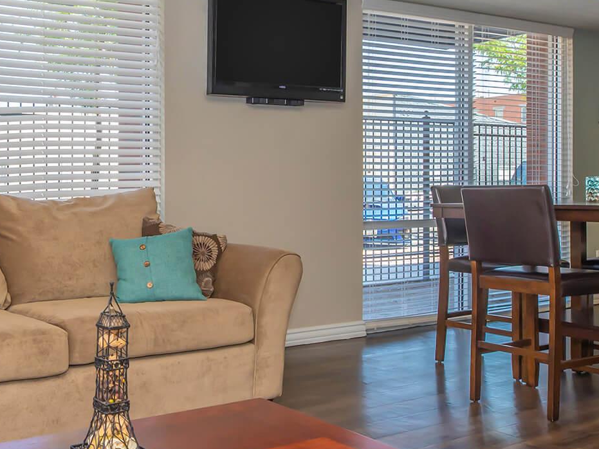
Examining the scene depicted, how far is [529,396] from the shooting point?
13.4 feet

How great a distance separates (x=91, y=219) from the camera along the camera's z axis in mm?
3801

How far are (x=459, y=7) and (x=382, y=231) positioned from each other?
170 centimetres

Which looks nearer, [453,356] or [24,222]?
[24,222]

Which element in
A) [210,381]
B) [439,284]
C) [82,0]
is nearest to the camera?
[210,381]

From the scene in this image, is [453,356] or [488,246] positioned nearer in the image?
[488,246]

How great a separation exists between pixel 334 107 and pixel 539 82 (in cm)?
211

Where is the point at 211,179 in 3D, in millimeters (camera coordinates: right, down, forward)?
(-527, -263, 4770)

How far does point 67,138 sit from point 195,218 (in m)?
0.90

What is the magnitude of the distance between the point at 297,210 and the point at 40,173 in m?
1.71

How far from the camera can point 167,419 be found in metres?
2.03

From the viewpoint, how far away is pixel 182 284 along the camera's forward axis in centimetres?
367

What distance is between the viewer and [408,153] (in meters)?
5.88

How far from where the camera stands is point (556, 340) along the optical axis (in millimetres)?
3770

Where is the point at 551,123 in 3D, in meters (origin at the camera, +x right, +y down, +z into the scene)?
(1.94, -0.80, 6.76)

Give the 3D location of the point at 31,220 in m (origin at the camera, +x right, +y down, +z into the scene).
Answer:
(-1.24, -0.02, 3.65)

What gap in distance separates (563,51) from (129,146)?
3.92 m

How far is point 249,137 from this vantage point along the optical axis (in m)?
4.93

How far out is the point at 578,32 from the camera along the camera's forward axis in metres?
6.88

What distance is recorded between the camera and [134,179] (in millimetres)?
4489

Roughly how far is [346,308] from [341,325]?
13 centimetres

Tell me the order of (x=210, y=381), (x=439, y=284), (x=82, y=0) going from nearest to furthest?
(x=210, y=381) → (x=82, y=0) → (x=439, y=284)

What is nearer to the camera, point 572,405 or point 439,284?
point 572,405
